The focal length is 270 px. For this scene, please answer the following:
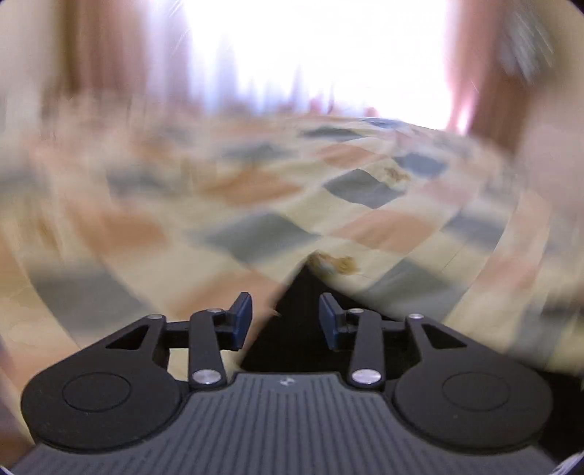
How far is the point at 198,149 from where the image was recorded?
0.586 metres

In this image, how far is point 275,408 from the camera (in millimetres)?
51

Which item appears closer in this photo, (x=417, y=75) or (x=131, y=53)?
(x=131, y=53)

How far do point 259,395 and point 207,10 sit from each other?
1.532 m

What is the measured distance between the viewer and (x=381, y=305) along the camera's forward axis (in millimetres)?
342

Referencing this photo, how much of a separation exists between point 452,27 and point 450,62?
23.7 centimetres

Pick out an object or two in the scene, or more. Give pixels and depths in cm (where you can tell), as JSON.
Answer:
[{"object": "bright pink-curtained window", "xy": [310, 55]}, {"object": "pastel checked quilted bedspread", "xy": [365, 216], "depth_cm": 47.0}]

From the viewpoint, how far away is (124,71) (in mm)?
1074

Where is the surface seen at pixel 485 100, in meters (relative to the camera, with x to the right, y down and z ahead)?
(1.282, -0.874, 1.272)

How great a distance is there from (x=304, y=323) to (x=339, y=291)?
0.070m

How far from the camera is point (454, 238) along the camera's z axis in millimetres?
448

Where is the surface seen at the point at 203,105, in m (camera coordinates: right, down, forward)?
(-0.468, -0.703, 1.320)

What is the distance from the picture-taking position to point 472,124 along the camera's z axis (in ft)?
4.614

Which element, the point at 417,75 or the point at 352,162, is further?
the point at 417,75

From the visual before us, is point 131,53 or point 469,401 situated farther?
point 131,53

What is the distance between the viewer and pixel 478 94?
1.265m

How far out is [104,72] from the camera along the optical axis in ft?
3.374

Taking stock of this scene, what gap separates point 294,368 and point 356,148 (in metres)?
0.570
